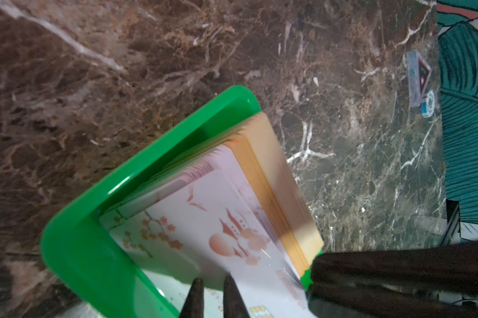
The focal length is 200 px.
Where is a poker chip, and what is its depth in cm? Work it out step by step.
Pixel: (428, 104)
Opposite edges: (427, 92), (427, 117)
Size in the image = 117 − 92 = 25 px
Real size ≈ 3.7 cm
Distance from the camera = focal length × real size ÷ size in the image = 200 × 3.7 ÷ 25 = 29.6 cm
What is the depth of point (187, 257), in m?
0.093
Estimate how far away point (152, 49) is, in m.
0.108
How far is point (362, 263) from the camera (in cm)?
7.3
